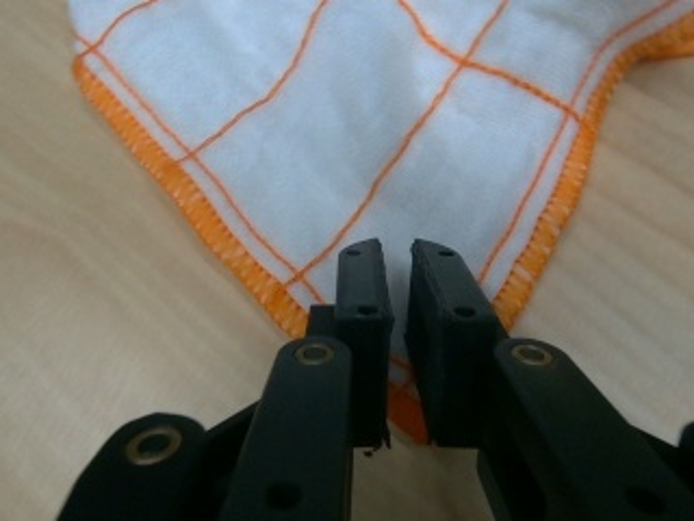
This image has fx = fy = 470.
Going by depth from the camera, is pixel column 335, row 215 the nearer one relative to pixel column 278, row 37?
yes

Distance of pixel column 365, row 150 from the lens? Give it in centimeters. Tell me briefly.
Its depth is about 11.7 centimeters.

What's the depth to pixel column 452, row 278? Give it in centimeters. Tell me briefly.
Depth: 8.5 centimeters.

